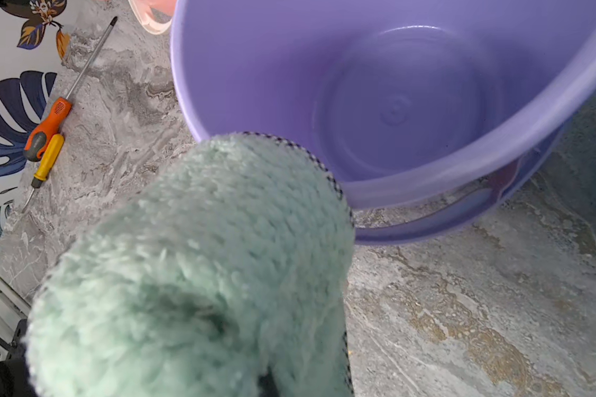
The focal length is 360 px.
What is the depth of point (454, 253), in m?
0.269
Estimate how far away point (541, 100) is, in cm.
10.8
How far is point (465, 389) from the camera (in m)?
0.248
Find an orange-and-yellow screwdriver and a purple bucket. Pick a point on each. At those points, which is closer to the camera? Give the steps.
Orange-and-yellow screwdriver: at (46, 129), depth: about 57.5 cm
Purple bucket: at (413, 6), depth: about 25.2 cm
Comparison: 25.2 < 57.5
Closer: purple bucket
